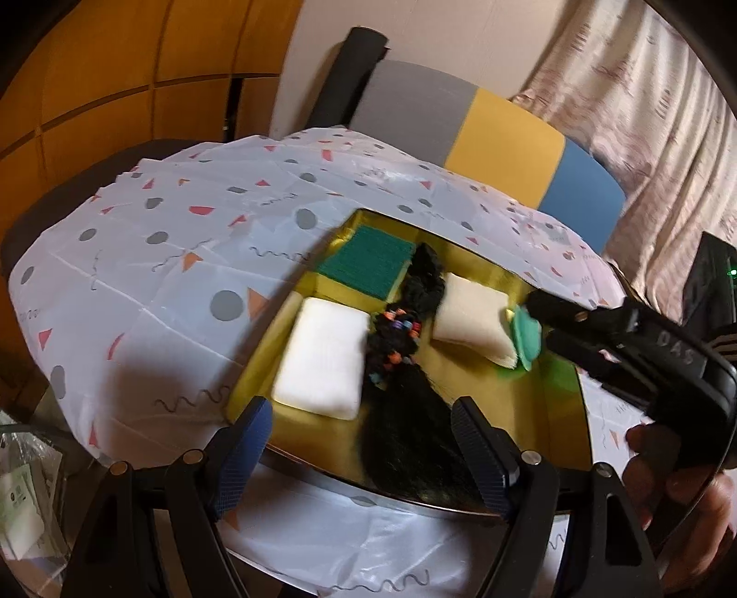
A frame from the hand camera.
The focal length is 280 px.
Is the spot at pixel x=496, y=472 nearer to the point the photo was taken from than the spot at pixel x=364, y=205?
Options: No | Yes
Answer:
Yes
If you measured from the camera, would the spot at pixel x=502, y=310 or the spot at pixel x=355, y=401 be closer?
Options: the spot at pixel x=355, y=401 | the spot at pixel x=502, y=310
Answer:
the spot at pixel x=355, y=401
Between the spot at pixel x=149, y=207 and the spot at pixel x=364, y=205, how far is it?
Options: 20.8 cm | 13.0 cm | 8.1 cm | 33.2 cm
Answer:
33.2 cm
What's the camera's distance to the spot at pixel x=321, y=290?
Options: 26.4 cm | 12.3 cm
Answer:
26.4 cm
